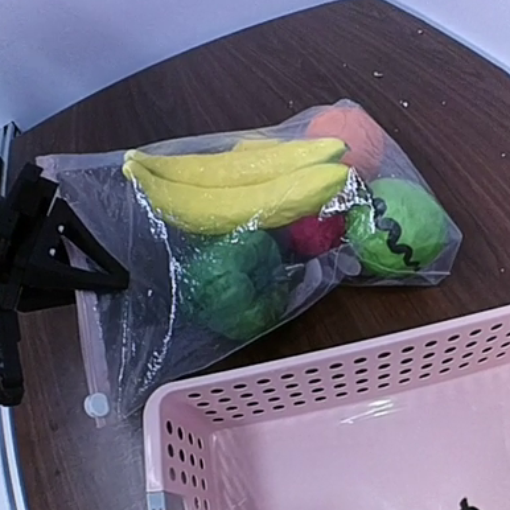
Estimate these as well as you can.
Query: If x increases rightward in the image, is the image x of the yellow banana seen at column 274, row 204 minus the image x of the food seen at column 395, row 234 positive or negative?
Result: negative
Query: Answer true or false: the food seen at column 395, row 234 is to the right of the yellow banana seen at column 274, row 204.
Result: true
